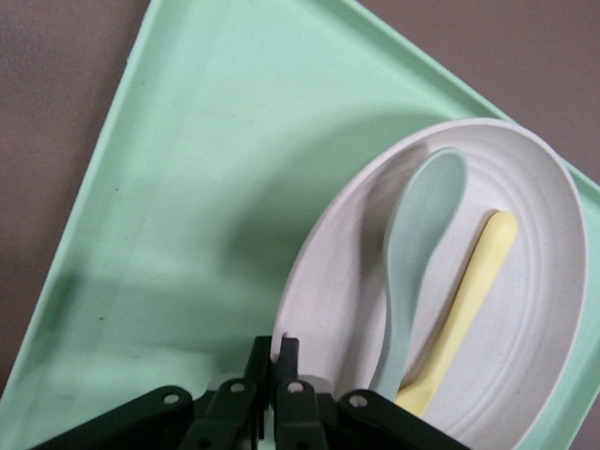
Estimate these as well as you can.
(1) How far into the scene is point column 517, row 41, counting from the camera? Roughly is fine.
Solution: It's about 198 millimetres away.
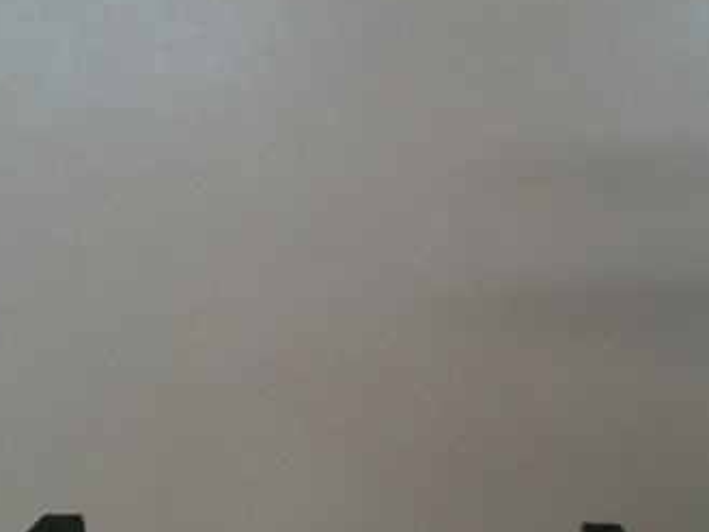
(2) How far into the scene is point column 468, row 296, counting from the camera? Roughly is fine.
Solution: It's about 595 millimetres away.
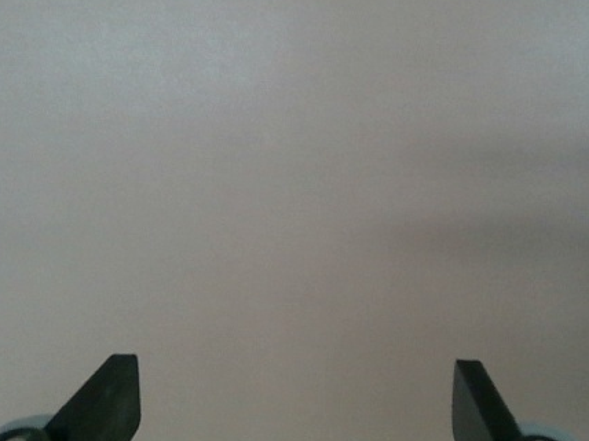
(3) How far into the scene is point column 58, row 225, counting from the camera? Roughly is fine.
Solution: It's about 634 millimetres away.
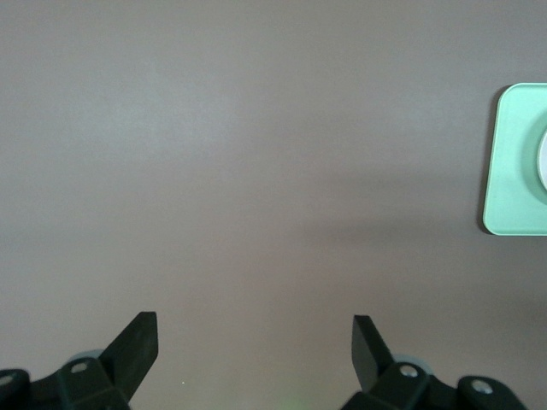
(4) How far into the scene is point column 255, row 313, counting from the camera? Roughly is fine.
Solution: It's about 632 millimetres away.
